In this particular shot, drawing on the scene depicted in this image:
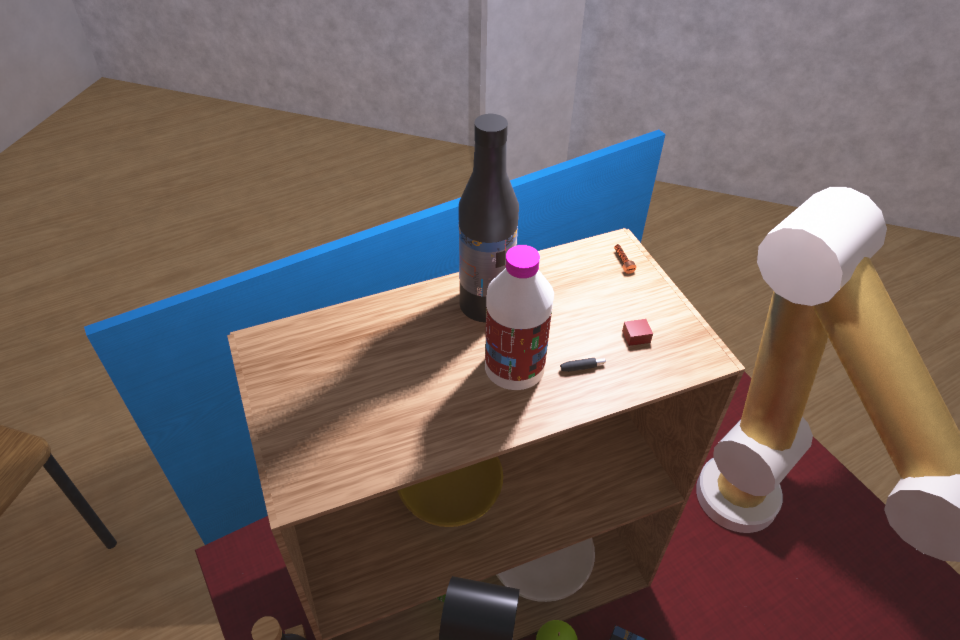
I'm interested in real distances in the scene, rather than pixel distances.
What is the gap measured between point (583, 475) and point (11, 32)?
3.335m

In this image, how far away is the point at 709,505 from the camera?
1.224m

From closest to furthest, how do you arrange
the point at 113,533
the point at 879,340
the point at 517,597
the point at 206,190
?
1. the point at 517,597
2. the point at 879,340
3. the point at 113,533
4. the point at 206,190

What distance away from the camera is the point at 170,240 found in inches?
110.67

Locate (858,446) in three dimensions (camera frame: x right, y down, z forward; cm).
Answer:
(114.2, 38.2, 220.9)

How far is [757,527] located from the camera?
1208 millimetres

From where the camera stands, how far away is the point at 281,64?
3275 mm

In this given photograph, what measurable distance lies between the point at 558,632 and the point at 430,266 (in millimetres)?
645

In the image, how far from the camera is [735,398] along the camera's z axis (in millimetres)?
1415

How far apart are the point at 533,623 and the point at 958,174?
2.539m

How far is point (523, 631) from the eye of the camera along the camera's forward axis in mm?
1101

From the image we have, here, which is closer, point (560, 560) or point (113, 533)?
point (560, 560)

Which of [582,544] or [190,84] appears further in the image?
[190,84]

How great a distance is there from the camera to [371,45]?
307.1cm

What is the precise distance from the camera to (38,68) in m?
3.281

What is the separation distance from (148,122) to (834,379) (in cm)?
306.5

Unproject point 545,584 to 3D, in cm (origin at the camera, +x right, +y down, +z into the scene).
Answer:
(10.3, 41.4, 114.6)
